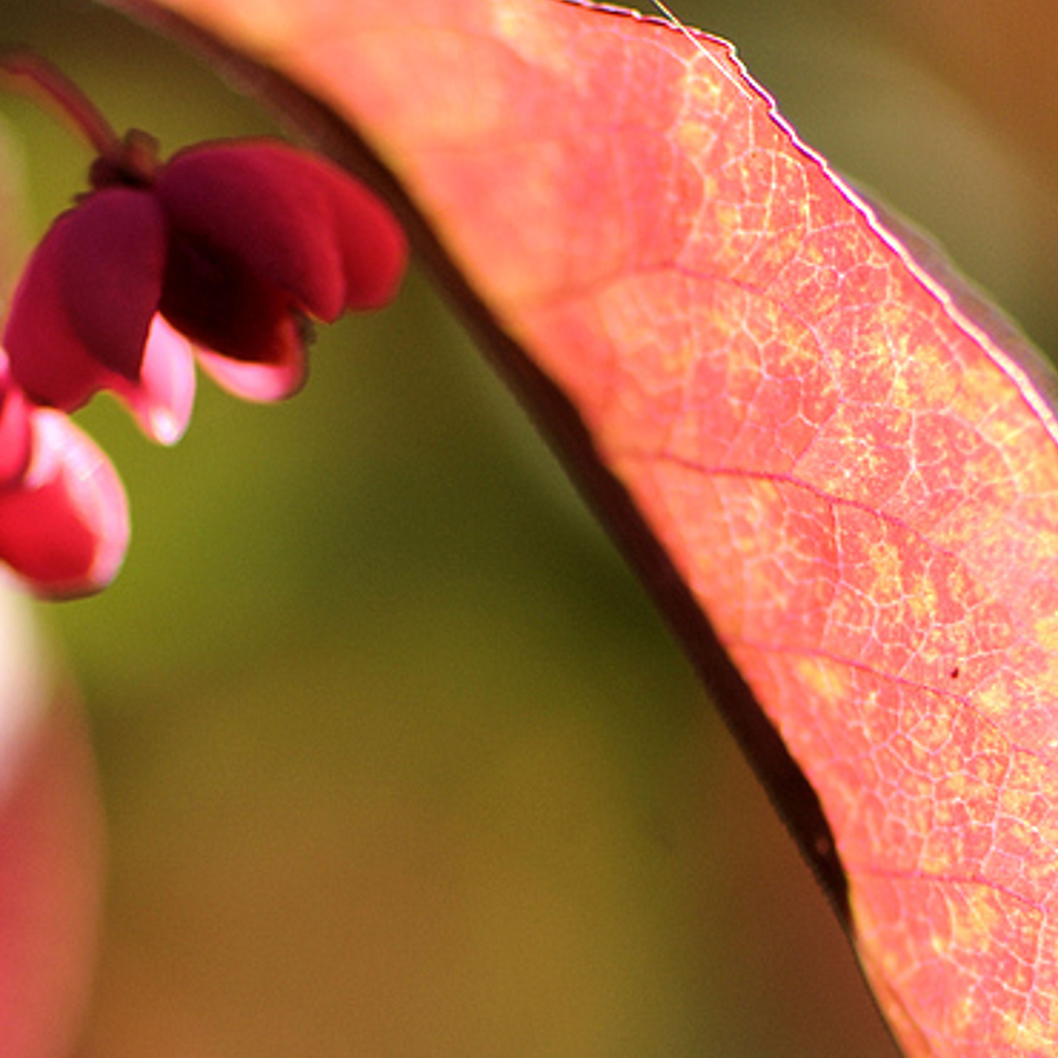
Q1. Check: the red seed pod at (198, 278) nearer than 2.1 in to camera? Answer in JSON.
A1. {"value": false}

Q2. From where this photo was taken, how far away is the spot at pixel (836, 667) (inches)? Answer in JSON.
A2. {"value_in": 3.2}

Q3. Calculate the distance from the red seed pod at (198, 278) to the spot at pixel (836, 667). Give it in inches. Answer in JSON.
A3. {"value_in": 1.0}

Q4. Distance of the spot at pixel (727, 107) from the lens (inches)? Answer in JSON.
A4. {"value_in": 3.1}

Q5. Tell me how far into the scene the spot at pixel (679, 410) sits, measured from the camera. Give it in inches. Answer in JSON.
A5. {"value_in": 3.3}

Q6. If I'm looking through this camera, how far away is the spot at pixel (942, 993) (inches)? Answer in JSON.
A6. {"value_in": 3.2}

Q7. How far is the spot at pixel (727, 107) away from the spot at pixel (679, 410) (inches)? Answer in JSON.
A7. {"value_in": 0.4}

